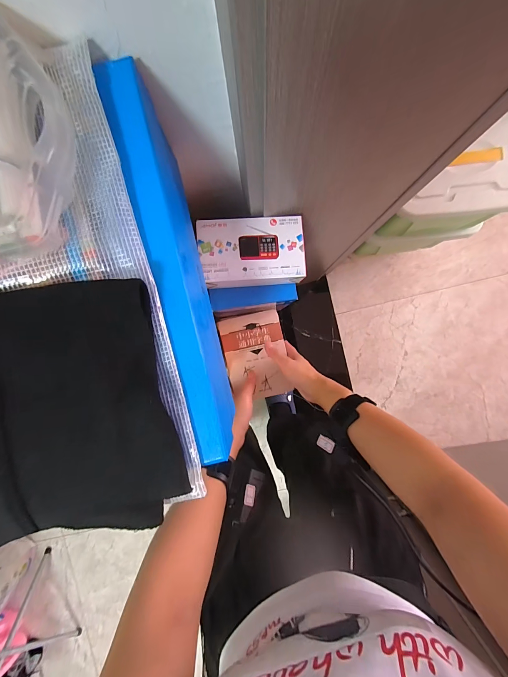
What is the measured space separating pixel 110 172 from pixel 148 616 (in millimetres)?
346

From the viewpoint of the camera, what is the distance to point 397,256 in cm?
117.3

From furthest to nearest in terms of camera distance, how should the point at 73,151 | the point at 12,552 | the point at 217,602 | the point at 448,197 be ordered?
the point at 12,552 > the point at 448,197 > the point at 217,602 > the point at 73,151

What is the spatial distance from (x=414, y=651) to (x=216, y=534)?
8.60 inches

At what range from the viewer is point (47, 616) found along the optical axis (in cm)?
131.1

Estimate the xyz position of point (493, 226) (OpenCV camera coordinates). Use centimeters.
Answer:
(97.9, -45.9, 118.7)

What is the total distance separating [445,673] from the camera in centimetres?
16.3

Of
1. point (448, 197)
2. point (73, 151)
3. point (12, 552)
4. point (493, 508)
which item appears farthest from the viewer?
point (12, 552)

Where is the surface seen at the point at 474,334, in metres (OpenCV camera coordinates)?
(0.909, -0.016, 1.196)

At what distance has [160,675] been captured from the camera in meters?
0.204

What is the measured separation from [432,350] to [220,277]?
1.123 metres

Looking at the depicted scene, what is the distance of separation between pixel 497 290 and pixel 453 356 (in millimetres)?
330

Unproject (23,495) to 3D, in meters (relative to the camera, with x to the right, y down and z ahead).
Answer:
(-0.151, 0.102, 0.190)

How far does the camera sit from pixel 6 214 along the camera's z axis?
0.159 meters

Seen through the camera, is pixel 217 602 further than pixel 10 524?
Yes

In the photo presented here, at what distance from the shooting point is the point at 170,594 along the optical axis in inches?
10.31

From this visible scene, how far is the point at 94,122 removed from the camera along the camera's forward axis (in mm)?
191

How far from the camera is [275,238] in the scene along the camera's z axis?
0.391 meters

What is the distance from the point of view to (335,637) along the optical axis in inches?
7.79

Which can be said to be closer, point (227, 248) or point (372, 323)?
point (227, 248)

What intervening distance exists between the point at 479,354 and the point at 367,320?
0.486 m

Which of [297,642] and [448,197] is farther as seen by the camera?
[448,197]

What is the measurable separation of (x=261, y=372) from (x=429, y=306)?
0.986 metres
